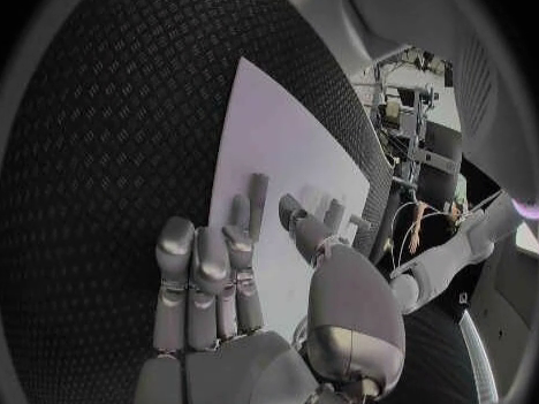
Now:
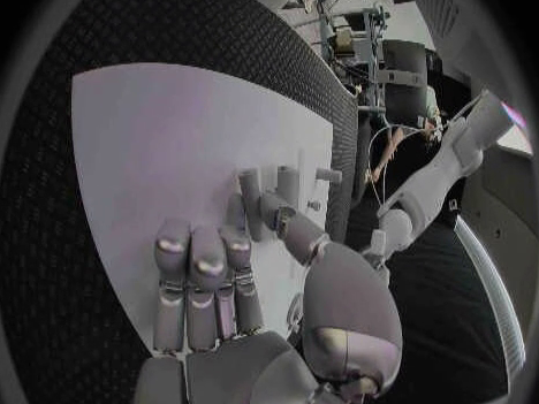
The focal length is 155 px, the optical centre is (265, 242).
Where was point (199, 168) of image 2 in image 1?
[286, 169]
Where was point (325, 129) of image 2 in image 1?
[363, 183]
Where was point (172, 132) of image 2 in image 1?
[279, 136]
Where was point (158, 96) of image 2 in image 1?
[278, 107]
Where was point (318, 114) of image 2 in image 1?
[359, 168]
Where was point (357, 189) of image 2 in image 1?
[375, 253]
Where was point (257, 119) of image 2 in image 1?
[324, 156]
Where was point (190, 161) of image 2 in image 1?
[283, 161]
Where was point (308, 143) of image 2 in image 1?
[349, 190]
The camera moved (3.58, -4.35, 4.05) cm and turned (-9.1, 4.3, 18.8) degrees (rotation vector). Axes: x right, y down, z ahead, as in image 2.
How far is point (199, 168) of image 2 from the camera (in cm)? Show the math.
Same point in image 1: (286, 169)
Lens distortion: too large to triangulate
Estimated depth ≈ 10.6 cm
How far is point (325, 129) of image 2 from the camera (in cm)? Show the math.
Same point in image 1: (363, 183)
Lens distortion: too large to triangulate
Estimated depth ≈ 26.1 cm
